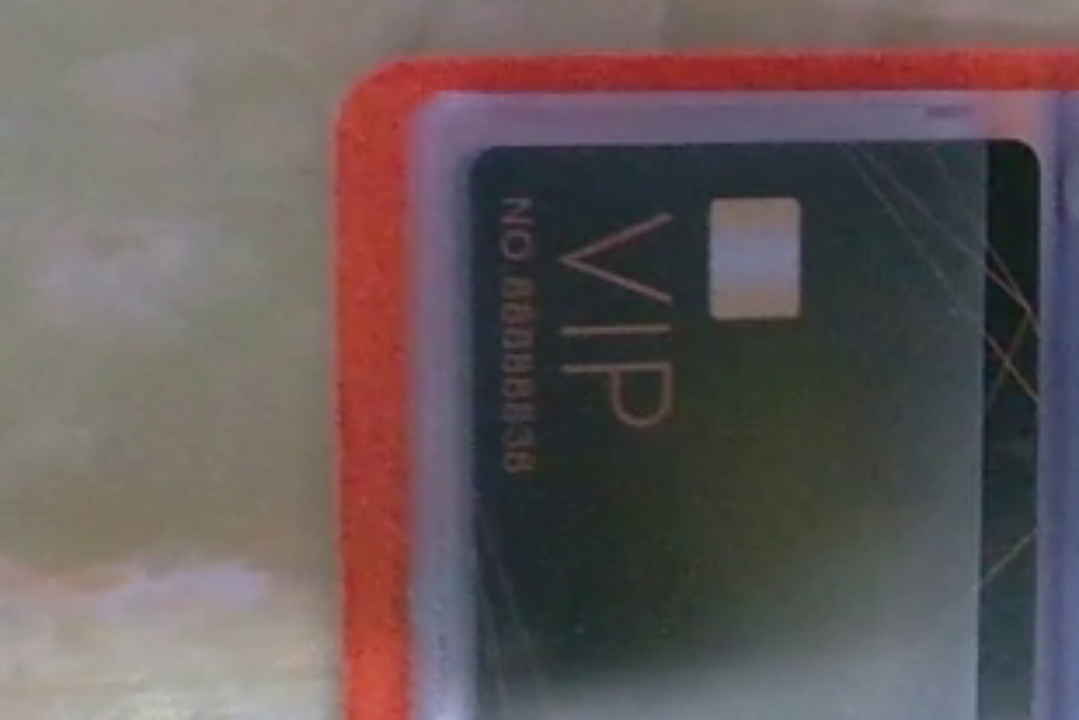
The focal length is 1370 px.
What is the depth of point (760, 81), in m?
0.130
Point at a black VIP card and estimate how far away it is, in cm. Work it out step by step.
Pixel: (760, 356)
Endpoints: (475, 589), (1035, 589)
Size in the image = 1035 - 475 = 560 px
Actual size ≈ 5.5 cm
Distance from the camera = focal length × actual size / size in the image = 1370 × 5.5 / 560 = 13.5 cm
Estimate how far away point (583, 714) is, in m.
0.130
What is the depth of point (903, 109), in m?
0.131
